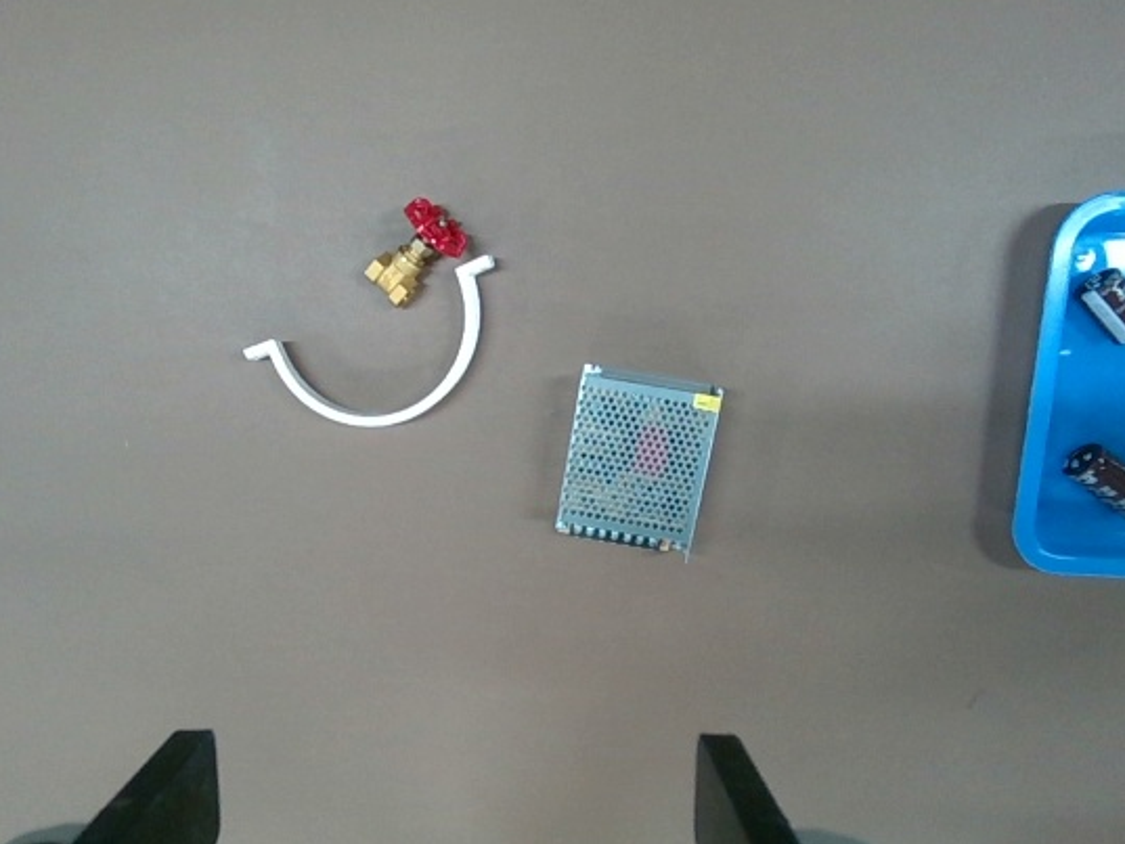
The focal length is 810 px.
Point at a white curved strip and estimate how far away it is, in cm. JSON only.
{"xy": [466, 273], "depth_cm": 58.2}
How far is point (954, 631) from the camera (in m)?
0.623
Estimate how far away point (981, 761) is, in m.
0.641
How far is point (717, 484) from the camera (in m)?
0.618
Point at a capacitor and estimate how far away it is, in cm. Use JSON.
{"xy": [1117, 484], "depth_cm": 56.2}
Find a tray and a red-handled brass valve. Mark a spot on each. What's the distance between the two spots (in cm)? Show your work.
Tray: pixel (1098, 390), depth ≈ 58.0 cm
Red-handled brass valve: pixel (396, 269), depth ≈ 58.6 cm
Difference in the image plane ≈ 51.3 cm
Depth difference = 58.6 − 58.0 = 0.6 cm
Distance = √(difference in the image plane² + depth difference²) = √(51.3² + 0.6²) = 51.3 cm
